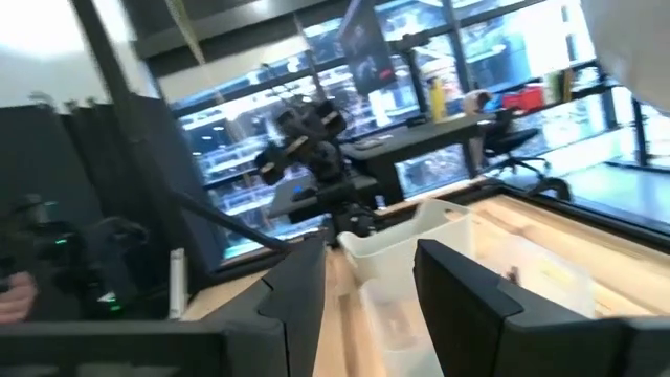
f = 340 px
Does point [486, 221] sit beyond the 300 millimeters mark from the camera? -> yes
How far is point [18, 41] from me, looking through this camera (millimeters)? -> 2259 millimeters
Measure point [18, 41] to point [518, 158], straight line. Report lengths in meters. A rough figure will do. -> 4.32 meters
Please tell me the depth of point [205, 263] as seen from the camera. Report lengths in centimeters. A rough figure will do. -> 78 centimeters
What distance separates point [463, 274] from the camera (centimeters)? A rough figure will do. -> 8 centimeters
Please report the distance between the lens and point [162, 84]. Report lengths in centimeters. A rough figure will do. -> 347 centimeters
